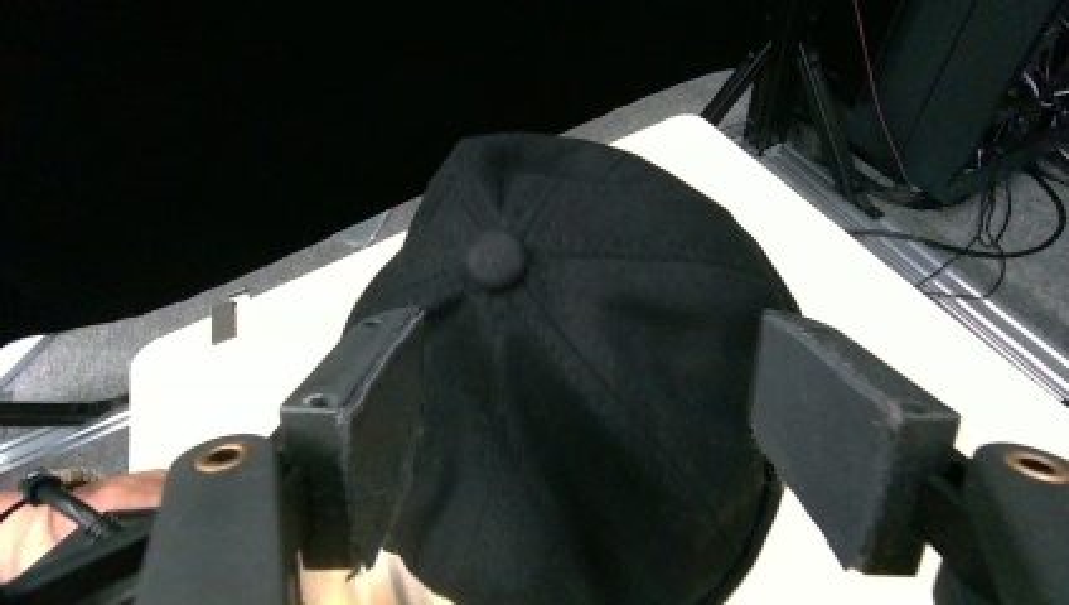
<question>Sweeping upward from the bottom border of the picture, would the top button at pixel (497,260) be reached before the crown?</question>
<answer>no</answer>
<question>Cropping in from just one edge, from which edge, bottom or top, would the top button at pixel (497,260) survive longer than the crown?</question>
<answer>bottom</answer>
